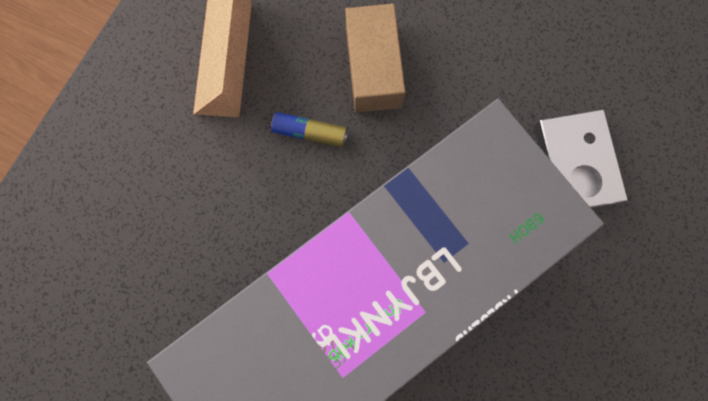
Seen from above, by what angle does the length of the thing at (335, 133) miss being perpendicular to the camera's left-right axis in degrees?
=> 76
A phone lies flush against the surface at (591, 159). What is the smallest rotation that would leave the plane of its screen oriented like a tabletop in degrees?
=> 0
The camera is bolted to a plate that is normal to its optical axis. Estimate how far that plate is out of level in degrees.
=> 9
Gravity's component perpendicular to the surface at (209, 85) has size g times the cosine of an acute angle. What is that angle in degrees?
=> 55
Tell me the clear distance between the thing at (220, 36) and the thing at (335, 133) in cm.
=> 3
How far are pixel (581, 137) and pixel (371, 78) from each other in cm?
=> 15
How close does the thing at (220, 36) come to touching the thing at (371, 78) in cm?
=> 7
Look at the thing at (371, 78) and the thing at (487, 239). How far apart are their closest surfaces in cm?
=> 5
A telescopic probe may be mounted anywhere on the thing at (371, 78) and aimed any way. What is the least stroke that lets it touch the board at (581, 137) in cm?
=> 9
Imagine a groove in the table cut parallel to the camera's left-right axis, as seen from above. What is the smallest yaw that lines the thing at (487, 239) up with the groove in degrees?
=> 37
